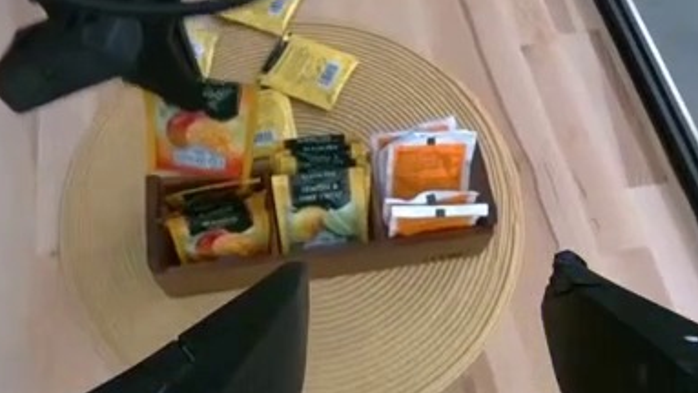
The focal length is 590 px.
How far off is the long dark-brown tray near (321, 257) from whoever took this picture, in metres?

The long dark-brown tray near (321, 257) sits about 0.42 m away.

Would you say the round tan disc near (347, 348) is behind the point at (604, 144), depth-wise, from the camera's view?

no

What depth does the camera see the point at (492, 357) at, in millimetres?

About 440 mm from the camera.

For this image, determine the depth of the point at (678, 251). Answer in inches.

19 in.

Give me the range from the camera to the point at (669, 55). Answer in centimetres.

Somewhere near 165 cm.

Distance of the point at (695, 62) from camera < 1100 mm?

no

